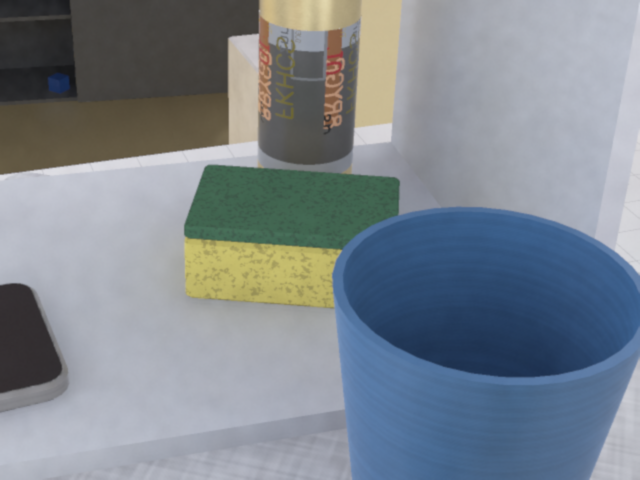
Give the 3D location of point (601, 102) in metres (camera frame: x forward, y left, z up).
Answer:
(0.392, -0.097, 0.047)

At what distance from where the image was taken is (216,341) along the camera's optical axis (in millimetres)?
448

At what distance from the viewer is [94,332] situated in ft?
1.48

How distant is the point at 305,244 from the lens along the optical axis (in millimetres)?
453

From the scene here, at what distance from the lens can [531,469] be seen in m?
0.30

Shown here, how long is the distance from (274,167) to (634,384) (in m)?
0.19

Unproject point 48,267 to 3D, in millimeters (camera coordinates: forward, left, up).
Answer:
(489, 116, -12)

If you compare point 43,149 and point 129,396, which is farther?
point 43,149

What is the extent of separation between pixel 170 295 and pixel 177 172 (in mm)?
109

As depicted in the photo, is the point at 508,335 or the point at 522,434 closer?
the point at 522,434

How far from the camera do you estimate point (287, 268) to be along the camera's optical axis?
0.46 m

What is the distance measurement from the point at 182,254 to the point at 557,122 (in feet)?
0.57

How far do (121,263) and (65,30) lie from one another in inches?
83.18

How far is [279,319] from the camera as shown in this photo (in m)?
0.46

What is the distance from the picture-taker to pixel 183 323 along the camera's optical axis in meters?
0.46

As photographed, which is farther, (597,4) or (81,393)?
(81,393)

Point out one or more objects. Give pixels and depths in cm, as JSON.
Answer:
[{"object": "sponge", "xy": [277, 231], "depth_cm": 45.3}]

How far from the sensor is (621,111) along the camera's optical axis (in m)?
0.38
